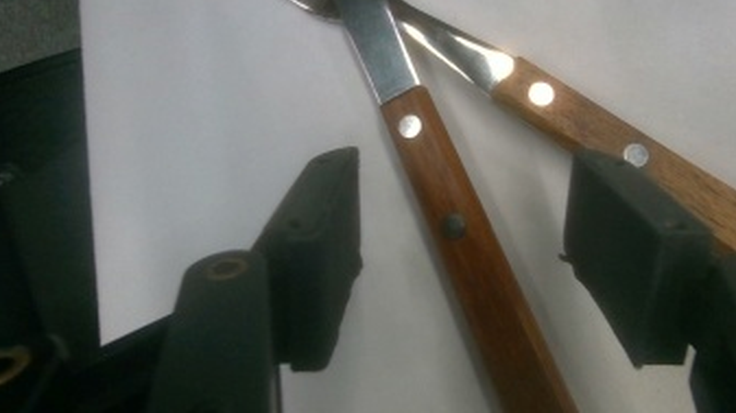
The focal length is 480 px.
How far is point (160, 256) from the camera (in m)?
0.129
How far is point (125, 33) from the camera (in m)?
0.146
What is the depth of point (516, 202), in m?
0.125
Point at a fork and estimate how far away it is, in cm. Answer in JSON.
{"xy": [523, 88], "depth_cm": 11.9}
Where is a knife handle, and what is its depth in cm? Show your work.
Pixel: (529, 385)
Edge pixels: (447, 271), (498, 247)
Size in pixels = √((498 − 447)² + (271 − 247)²) = 56 px
Physical size ≈ 1.3 cm
Distance = focal length × physical size ÷ size in pixels = 480 × 1.3 ÷ 56 = 11.1 cm
